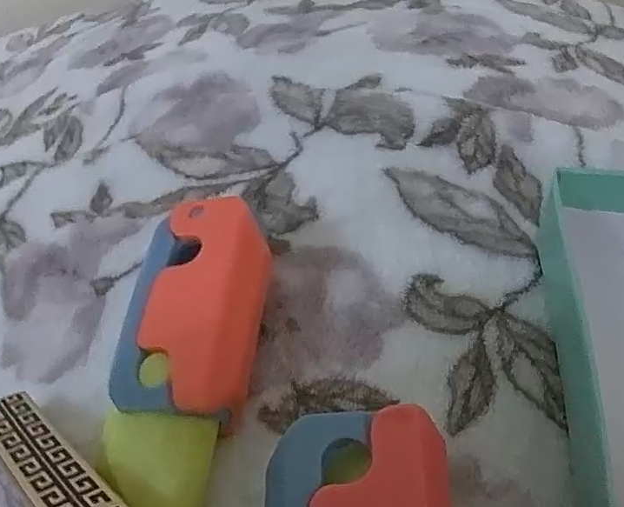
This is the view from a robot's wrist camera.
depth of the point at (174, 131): 23.8 centimeters.
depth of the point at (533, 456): 12.1 centimeters.
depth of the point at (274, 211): 19.2 centimeters.
